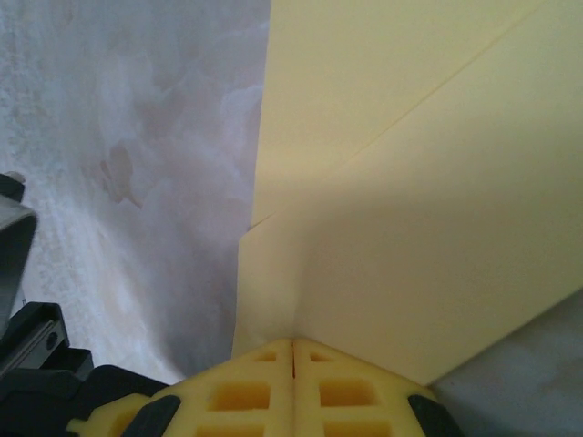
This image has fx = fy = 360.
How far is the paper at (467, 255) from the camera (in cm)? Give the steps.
Actual size ≈ 3.7 cm
Edges: (378, 139), (521, 324)
Apparent size = sqrt((521 - 378)^2 + (324 - 139)^2) = 234 px
Depth = focal length * actual size / apparent size = 360 * 3.7 / 234 = 5.7 cm
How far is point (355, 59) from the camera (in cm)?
6.3
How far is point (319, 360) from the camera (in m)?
0.080
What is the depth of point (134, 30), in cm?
12.0
